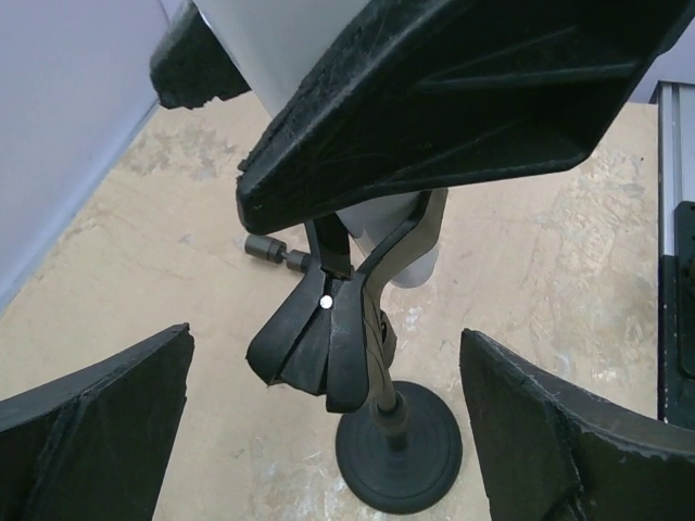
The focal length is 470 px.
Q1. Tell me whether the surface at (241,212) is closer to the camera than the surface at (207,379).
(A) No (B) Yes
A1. B

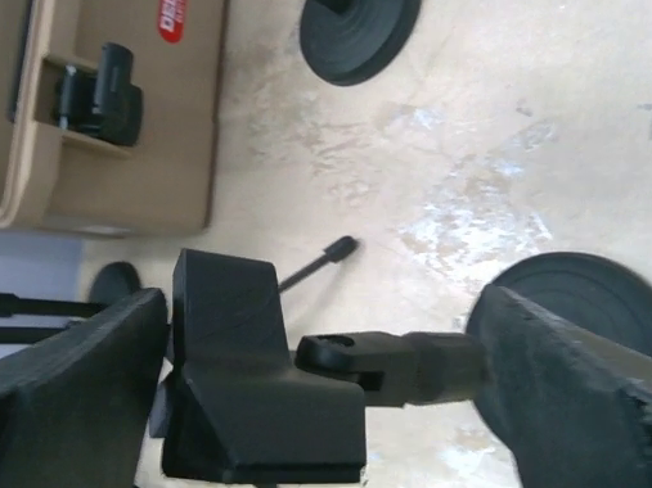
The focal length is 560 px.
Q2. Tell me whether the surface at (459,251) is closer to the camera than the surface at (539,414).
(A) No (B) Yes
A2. A

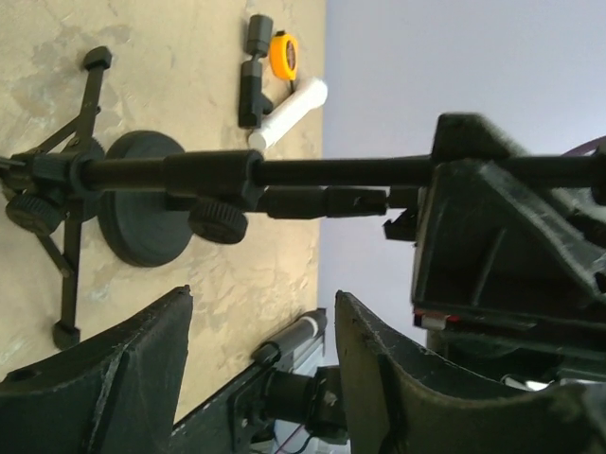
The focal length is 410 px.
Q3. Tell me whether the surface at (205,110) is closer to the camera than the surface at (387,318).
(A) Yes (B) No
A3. A

